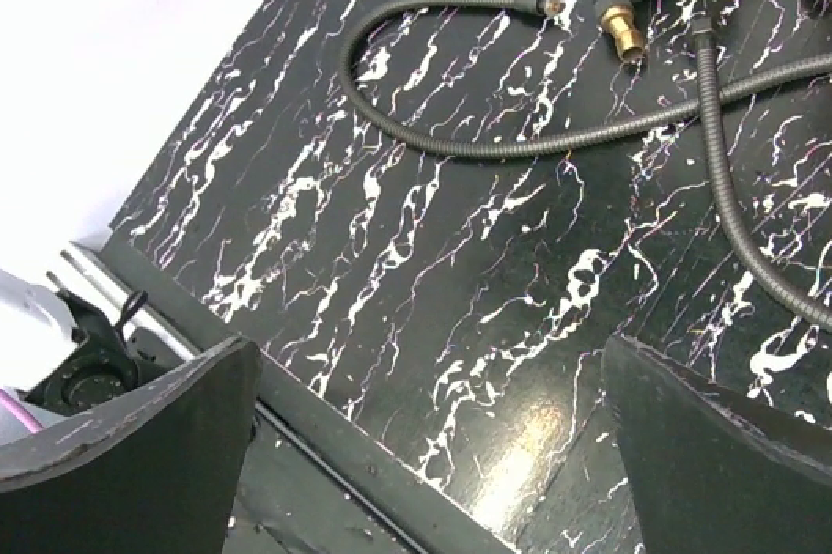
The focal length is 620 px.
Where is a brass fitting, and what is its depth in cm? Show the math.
Pixel: (617, 19)
Endpoints: (611, 6), (634, 61)
Span in pixels = √((634 − 611)² + (61 − 6)²) = 60 px
Actual span ≈ 4.6 cm
Depth = focal length × actual span ÷ span in pixels = 620 × 4.6 ÷ 60 = 47.5 cm
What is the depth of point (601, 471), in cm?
38.4
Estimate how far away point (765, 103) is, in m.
0.426
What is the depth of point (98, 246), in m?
0.745
